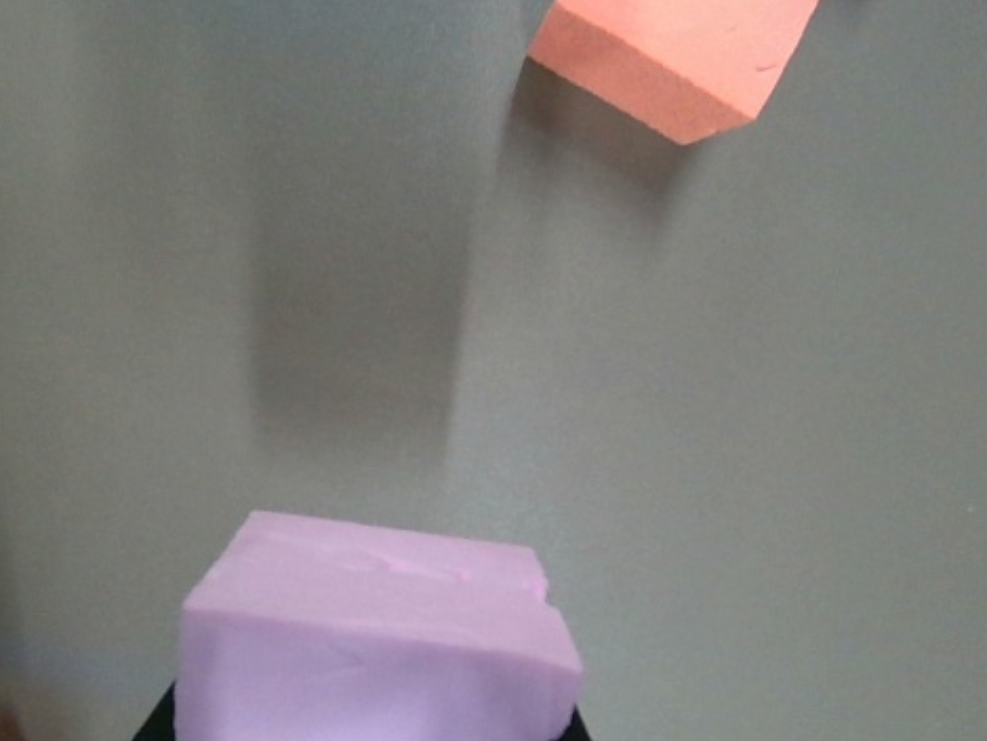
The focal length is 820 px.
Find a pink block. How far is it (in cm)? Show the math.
Position in the image: (379, 678)
Endpoints: (177, 713), (553, 737)
Apparent size = sqrt((553 - 177)**2 + (737 - 713)**2) = 377 px
Actual size ~ 5.8 cm
Depth = focal length * actual size / apparent size = 820 * 5.8 / 377 = 12.6 cm
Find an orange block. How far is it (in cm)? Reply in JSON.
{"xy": [678, 15], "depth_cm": 20.3}
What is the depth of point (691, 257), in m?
0.273
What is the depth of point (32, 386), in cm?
28.0
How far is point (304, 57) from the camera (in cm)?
25.9
